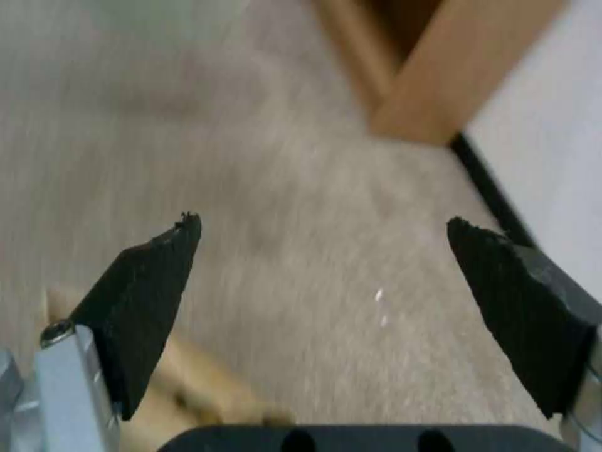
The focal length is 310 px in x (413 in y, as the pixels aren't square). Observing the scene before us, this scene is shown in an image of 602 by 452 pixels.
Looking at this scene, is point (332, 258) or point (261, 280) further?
point (332, 258)

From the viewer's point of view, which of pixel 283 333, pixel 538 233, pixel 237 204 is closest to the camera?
pixel 283 333

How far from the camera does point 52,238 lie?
0.266 meters

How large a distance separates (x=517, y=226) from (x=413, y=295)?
1.340 feet

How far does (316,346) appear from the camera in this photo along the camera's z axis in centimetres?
34.4

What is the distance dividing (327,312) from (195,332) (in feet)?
0.515

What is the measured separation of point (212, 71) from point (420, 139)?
1.616ft

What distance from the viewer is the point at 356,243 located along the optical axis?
456 mm

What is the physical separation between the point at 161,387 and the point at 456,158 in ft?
2.625

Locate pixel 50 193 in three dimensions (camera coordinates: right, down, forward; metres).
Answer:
(-0.234, -0.024, 0.282)

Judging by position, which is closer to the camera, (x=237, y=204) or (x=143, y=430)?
(x=143, y=430)

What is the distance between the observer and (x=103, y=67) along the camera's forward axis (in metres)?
0.378

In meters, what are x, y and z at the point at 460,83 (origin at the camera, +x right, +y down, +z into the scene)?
(0.343, -0.232, 0.655)

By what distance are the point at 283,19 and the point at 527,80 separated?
1.817 ft

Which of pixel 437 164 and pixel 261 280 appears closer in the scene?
pixel 261 280

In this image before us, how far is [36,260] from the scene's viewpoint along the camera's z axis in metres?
0.253

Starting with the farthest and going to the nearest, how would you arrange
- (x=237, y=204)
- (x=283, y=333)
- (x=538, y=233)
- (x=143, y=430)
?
(x=538, y=233) > (x=237, y=204) > (x=283, y=333) > (x=143, y=430)

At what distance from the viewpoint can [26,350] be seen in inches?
8.82

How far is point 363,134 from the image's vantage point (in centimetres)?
62.1

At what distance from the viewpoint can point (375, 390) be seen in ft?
1.162

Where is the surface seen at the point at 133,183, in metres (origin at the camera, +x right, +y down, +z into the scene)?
(-0.181, -0.035, 0.327)

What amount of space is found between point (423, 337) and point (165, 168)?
38.2cm

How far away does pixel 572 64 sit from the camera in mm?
617
